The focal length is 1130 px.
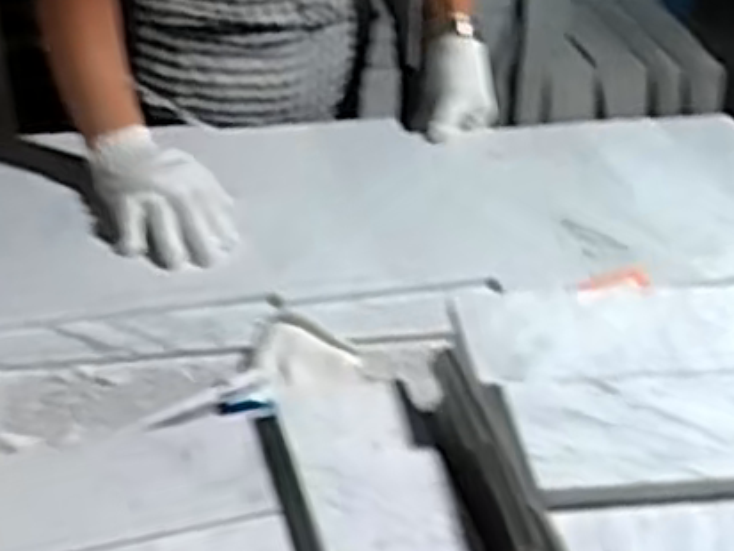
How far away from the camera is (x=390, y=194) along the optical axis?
1179mm

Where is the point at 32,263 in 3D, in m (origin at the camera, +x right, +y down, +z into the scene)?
(-0.302, -0.009, 1.037)

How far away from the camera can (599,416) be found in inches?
30.05

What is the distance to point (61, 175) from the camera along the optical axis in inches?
44.53

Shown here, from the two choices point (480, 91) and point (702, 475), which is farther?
point (480, 91)

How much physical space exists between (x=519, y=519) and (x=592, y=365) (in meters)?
0.131

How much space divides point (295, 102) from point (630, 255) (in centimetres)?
43.2

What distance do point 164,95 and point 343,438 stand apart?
0.563m

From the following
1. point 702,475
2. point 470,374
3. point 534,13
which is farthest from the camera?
point 534,13

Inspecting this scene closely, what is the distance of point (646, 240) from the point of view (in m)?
1.125

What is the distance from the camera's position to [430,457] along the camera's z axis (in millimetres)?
796

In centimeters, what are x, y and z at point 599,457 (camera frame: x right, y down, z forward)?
(15.4, 12.0, 73.1)

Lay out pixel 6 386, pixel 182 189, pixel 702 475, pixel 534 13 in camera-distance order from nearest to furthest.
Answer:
pixel 702 475 < pixel 6 386 < pixel 182 189 < pixel 534 13

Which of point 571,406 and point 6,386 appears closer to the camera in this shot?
point 571,406

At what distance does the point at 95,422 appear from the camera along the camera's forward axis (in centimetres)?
89.9

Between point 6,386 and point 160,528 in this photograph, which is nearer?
point 160,528

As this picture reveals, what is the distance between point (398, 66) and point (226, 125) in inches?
38.01

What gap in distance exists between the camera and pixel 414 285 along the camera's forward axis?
1.065 metres

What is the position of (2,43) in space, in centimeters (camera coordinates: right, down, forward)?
(-62.0, -39.2, 199.1)

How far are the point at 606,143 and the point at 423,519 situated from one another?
0.641 meters

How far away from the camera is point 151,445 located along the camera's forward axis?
0.819 metres

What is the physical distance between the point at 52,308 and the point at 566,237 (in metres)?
0.499

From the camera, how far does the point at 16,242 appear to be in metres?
1.059
